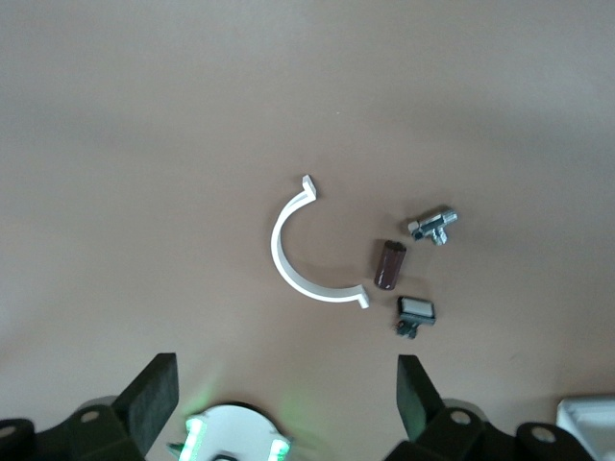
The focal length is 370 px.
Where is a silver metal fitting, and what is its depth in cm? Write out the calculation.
Location: (430, 226)
Endpoints: (429, 214), (442, 244)
Size in pixels = sqrt((442 - 429)^2 + (244 - 214)^2) = 33 px
Actual size: about 4.2 cm
Depth = focal length * actual size / size in pixels = 370 * 4.2 / 33 = 47.1 cm
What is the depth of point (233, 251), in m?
0.524
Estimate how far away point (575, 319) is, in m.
0.513
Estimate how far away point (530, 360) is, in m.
0.552
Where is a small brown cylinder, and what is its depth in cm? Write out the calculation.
Location: (394, 252)
Endpoints: (382, 288), (397, 242)
Size in pixels = sqrt((397 - 382)^2 + (288 - 242)^2) = 48 px
Actual size: about 6.4 cm
Depth = focal length * actual size / size in pixels = 370 * 6.4 / 48 = 49.3 cm
